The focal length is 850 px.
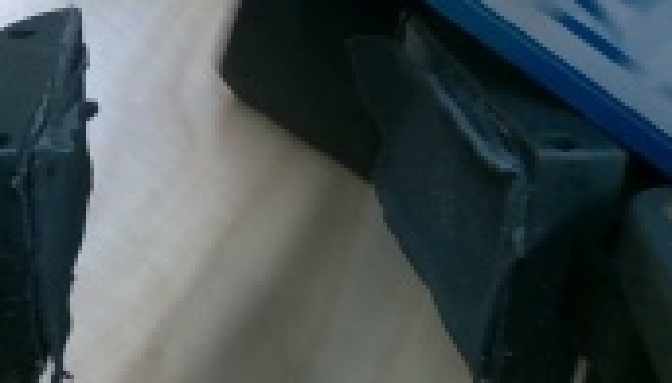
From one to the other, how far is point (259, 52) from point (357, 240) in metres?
0.04

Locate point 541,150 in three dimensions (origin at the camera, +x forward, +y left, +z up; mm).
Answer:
(81, -18, 4)

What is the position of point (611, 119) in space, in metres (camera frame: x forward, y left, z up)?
(0.087, -0.026, 0.007)

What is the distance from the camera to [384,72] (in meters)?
0.11

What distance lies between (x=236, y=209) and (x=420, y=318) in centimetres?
3.5

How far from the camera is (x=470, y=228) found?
9.1 centimetres

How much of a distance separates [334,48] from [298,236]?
3.4 centimetres

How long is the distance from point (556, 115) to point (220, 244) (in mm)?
71

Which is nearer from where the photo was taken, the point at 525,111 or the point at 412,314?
the point at 525,111

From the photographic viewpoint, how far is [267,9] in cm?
13.0

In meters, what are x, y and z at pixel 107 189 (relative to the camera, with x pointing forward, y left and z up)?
(0.142, 0.039, 0.000)

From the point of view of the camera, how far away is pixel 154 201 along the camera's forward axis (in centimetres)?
14.3

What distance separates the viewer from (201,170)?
0.15 meters

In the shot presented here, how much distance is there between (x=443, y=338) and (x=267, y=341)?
1.14 inches

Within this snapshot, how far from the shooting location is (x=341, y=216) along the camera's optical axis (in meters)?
0.15

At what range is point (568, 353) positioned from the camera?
9.0 cm

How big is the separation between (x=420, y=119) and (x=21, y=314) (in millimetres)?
49

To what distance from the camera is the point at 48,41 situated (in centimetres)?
9.3

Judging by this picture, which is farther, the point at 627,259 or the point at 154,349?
the point at 154,349

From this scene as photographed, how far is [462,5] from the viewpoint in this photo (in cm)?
8.7
